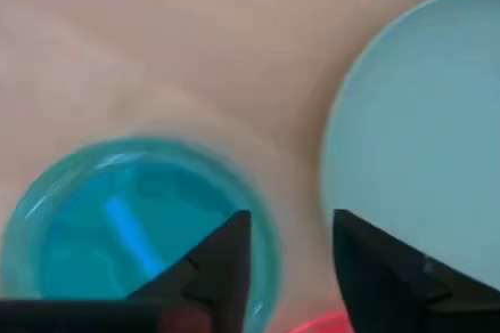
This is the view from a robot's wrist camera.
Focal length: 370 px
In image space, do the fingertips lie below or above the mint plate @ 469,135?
In the picture, the fingertips are below the mint plate @ 469,135.

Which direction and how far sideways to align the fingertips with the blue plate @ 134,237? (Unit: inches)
It's 3.2in to the left.

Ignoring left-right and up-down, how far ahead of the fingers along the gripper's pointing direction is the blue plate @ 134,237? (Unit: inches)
About 3.6in.

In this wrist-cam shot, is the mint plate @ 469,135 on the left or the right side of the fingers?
That's right.

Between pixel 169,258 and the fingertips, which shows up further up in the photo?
In the photo, the fingertips appear further up.

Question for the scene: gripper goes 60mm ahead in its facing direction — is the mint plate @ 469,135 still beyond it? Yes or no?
yes

